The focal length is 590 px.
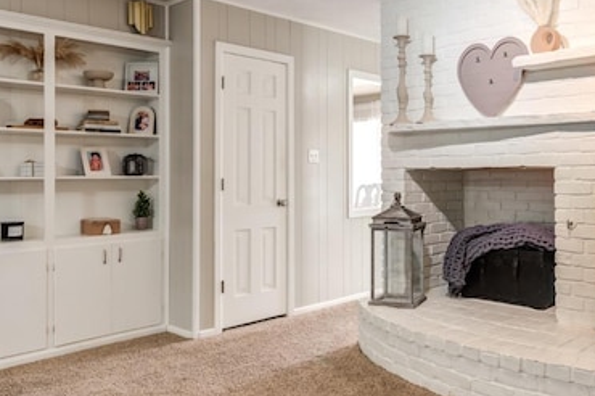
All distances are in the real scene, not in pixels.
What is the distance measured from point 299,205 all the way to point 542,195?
1.93m

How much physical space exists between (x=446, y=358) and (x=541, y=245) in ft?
3.05

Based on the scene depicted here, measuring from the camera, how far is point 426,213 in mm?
3960

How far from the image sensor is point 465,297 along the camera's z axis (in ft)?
12.0

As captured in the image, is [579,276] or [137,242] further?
[137,242]

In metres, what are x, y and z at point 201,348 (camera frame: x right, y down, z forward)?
(-0.61, 0.97, 3.96)

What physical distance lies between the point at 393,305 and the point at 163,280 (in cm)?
179

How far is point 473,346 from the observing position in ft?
9.15

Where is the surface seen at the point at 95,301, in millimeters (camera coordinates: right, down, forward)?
(-1323, 683, 4105)

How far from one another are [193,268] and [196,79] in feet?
4.33

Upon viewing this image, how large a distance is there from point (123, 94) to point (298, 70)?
1.38 m

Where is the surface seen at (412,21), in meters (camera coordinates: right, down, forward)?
(0.77, -1.17, 3.82)

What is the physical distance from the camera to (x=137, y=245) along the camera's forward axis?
4.29 meters

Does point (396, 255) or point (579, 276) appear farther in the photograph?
point (396, 255)

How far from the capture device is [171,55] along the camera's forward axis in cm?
439

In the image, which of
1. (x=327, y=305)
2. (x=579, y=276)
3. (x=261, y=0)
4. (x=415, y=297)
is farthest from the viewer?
(x=327, y=305)

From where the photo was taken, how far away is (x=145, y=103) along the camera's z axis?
452 centimetres

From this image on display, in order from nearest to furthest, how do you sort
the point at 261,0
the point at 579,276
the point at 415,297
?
the point at 579,276
the point at 415,297
the point at 261,0

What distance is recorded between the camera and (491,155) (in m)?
3.38

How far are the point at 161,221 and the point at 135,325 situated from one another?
748 mm

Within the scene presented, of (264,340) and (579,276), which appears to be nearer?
(579,276)

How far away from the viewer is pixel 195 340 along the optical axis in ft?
13.6

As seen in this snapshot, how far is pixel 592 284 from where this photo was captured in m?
2.94
